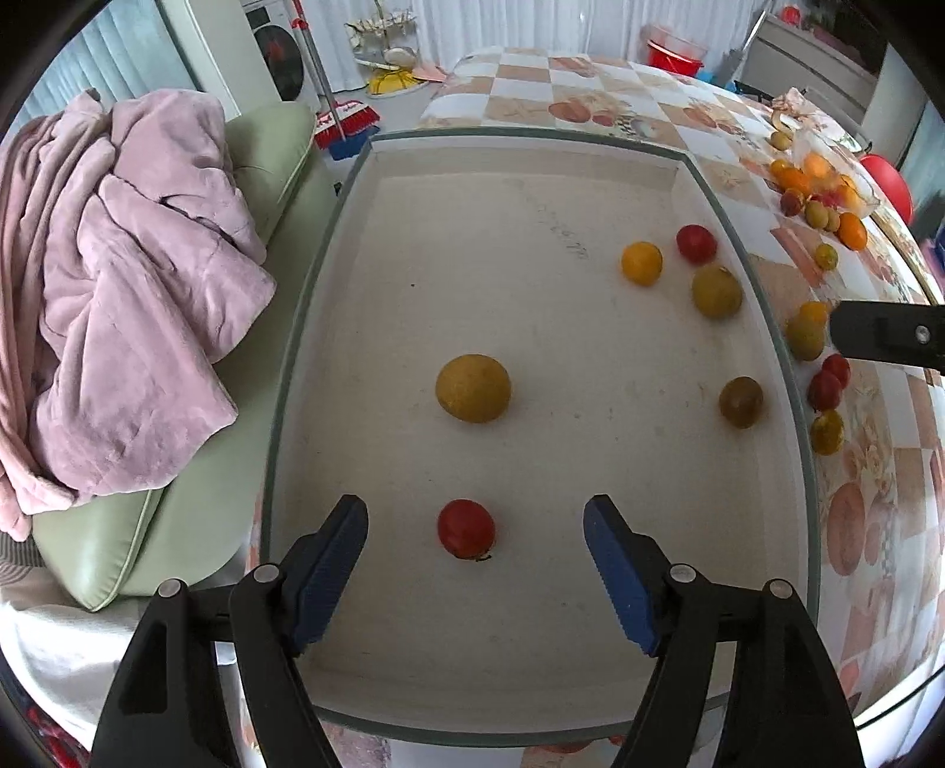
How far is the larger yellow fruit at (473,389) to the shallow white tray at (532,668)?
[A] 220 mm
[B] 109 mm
[B] 109 mm
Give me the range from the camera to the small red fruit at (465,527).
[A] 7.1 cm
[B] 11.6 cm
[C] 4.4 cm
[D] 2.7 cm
[B] 11.6 cm
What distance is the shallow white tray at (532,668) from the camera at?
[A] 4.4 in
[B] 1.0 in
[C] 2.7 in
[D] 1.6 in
[A] 4.4 in
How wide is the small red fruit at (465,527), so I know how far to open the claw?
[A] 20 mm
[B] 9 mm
[A] 20 mm
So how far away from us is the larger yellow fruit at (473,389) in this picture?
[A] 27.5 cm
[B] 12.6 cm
[B] 12.6 cm
